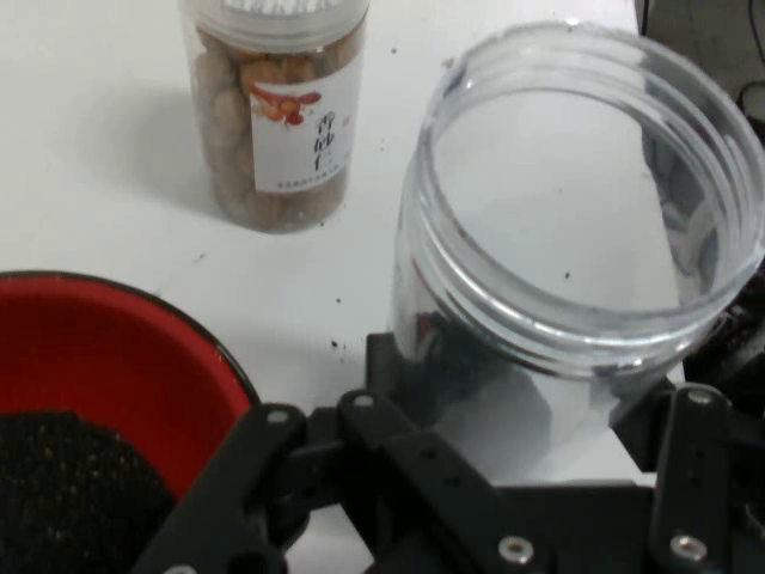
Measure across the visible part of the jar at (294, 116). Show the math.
Real size ≈ 6.0 cm
Edges: (197, 116), (355, 116)
Apparent size = 355 - 197 = 158 px
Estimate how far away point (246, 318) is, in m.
0.297
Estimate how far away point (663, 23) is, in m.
1.250
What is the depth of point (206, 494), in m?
0.113
